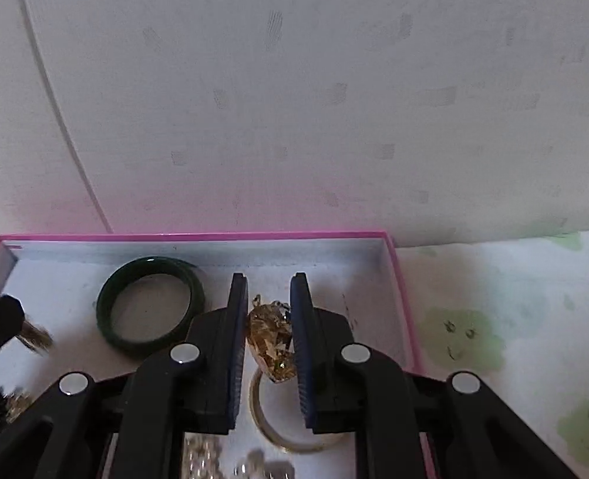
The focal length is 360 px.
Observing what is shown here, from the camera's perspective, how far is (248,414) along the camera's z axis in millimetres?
174

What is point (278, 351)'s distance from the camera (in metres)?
0.12

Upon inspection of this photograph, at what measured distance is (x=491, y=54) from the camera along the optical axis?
0.494 ft

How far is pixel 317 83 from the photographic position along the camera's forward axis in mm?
166

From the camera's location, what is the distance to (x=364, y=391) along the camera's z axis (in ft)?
0.23

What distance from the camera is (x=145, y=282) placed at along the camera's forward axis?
0.23 m

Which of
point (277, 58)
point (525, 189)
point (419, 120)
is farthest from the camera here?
point (525, 189)

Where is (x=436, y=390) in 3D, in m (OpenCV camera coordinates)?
(0.032, 0.035, 0.073)

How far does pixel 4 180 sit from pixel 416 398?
28.4cm

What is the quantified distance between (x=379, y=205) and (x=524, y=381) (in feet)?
0.49

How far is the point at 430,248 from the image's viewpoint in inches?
9.71

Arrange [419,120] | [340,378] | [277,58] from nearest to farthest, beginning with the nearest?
[340,378], [277,58], [419,120]

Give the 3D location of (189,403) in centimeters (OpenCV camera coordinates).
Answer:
(-2.1, 3.5, 6.9)

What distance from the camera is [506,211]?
0.23m

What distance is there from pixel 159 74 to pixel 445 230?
0.21m

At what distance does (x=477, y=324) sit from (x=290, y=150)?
6.22 inches

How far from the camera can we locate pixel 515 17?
133mm

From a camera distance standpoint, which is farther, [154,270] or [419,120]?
[154,270]

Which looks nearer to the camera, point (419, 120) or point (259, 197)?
point (419, 120)

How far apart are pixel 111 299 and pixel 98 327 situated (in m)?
0.02

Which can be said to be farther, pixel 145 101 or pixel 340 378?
pixel 145 101

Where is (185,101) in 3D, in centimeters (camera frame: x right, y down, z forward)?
(-5.6, -7.0, 17.1)

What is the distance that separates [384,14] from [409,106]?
0.05 m
